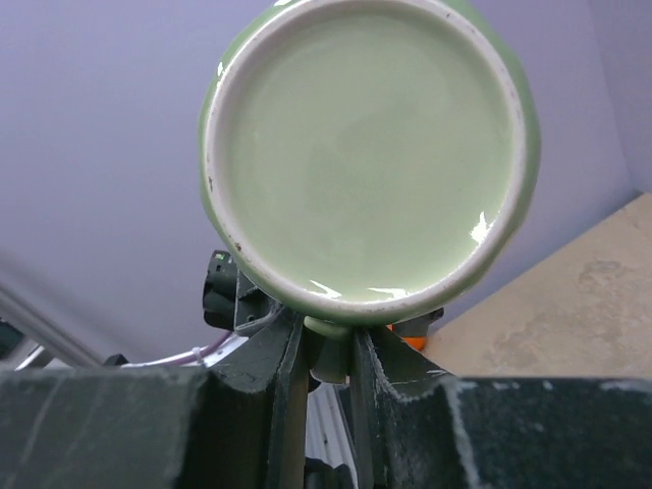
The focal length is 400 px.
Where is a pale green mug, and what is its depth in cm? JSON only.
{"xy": [370, 147], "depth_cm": 8.7}
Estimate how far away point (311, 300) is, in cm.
9.3
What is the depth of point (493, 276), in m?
0.82
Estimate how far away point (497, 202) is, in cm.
8.6
